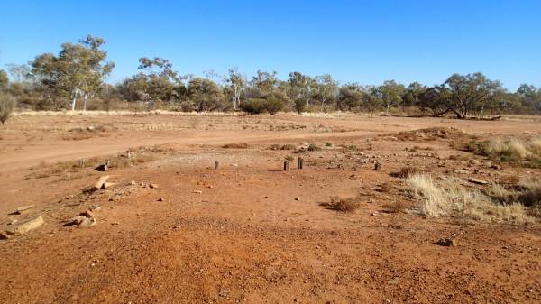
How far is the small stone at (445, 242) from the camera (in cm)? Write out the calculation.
Edges: (434, 242), (456, 242)
Real size ~ 33.8 cm
Size in the image = 456 - 434 = 22 px
Focal length ~ 380 px
Distance from the camera = focal length * real size / size in the image = 380 * 33.8 / 22 = 583.8 cm
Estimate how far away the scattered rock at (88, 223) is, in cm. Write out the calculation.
Edges: (79, 223), (96, 222)
Real size ~ 30.7 cm
Size in the image = sqrt((96 - 79)**2 + (223 - 222)**2) = 17 px
Distance from the camera = focal length * real size / size in the image = 380 * 30.7 / 17 = 686.2 cm
